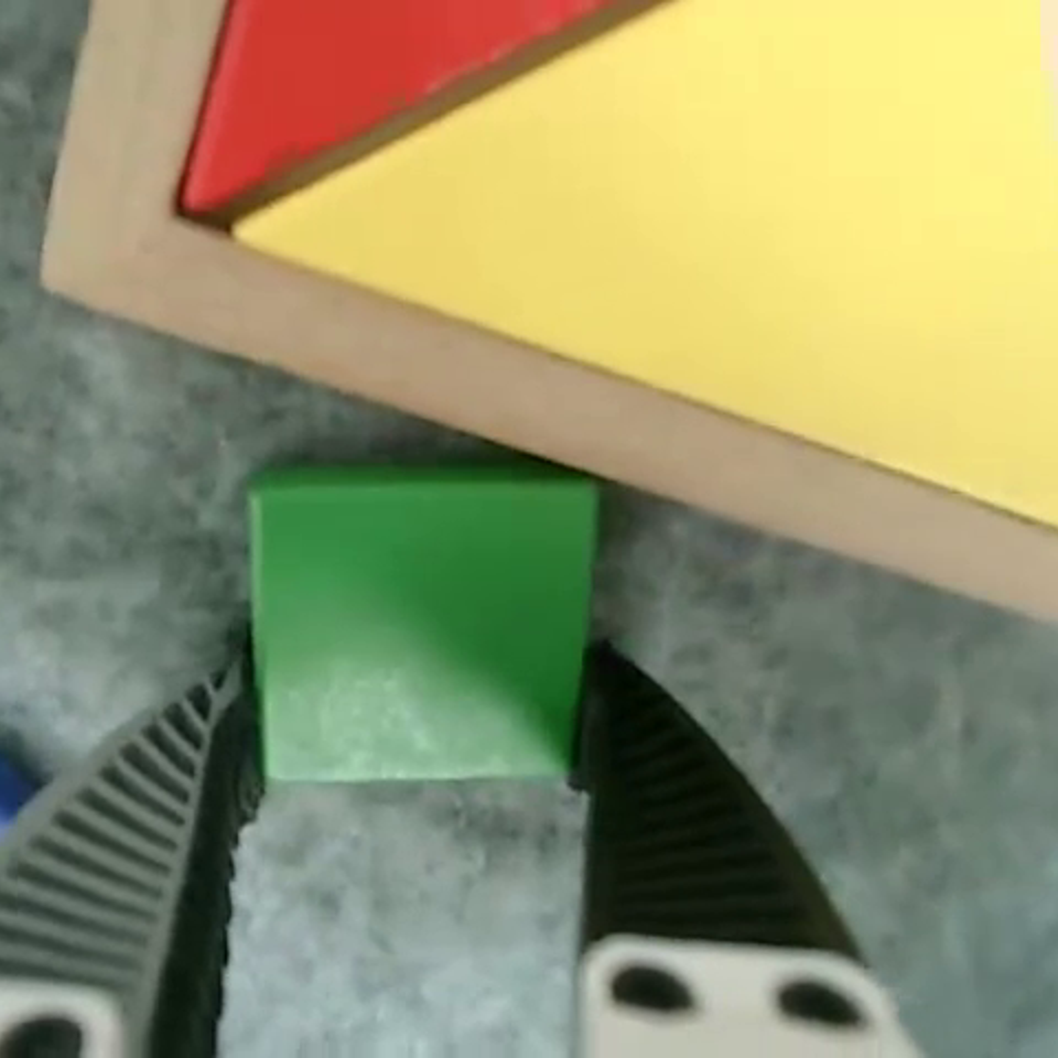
width of the green square	0.035m
